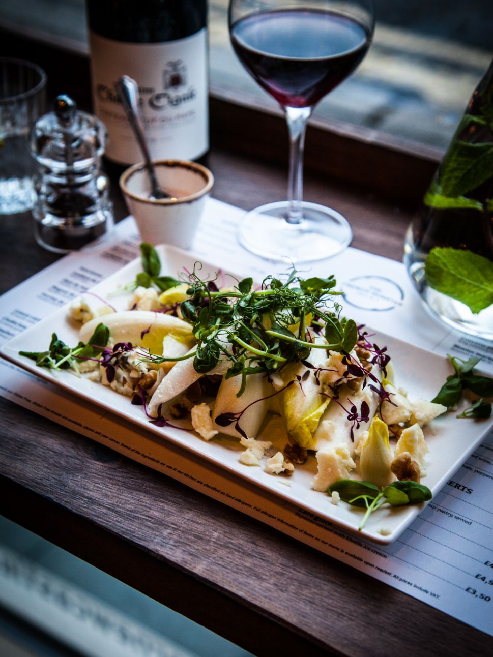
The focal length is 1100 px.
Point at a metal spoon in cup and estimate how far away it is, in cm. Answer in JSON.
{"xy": [133, 119], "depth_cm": 67.6}
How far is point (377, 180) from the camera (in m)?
0.742
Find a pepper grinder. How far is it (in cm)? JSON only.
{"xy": [69, 179], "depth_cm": 68.2}
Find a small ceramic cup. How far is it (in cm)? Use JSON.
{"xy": [170, 209], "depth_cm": 64.9}
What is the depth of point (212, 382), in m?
0.547
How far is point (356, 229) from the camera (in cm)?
70.9
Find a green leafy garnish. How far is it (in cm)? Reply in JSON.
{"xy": [264, 322], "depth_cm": 54.8}
